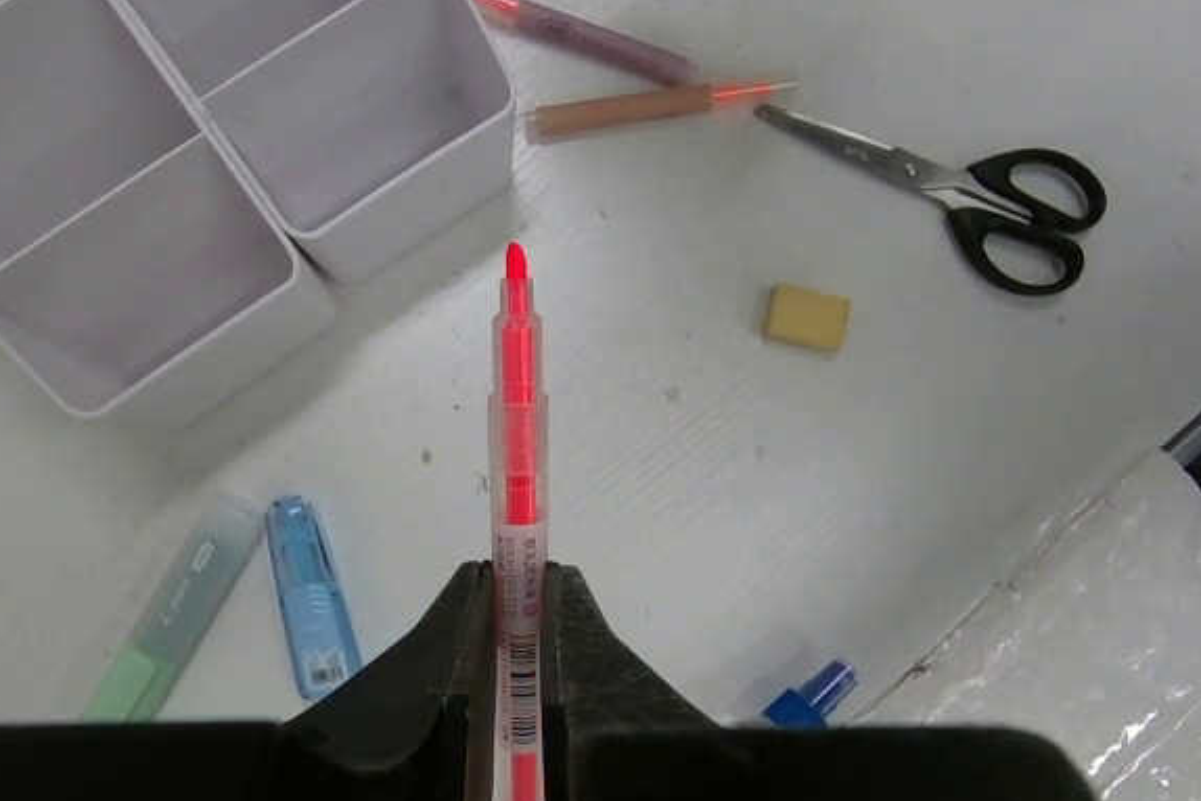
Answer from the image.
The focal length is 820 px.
how wide the tan eraser cube is?
A: 40 millimetres B: 23 millimetres
B
What depth would a depth sensor at the camera report for the red pen?
A: 90 millimetres B: 130 millimetres
B
What is the true length of the tan eraser cube, not its size in pixels?
A: 19 millimetres B: 34 millimetres
B
I need the actual distance from the tan eraser cube at column 810, row 321 to the red pen at column 517, row 406, not the on-screen one.
A: 250 millimetres B: 522 millimetres C: 362 millimetres
A
How far does the white organizer at column 107, row 155 lie from the point of view of this shot?
A: 187 millimetres B: 311 millimetres C: 517 millimetres
B
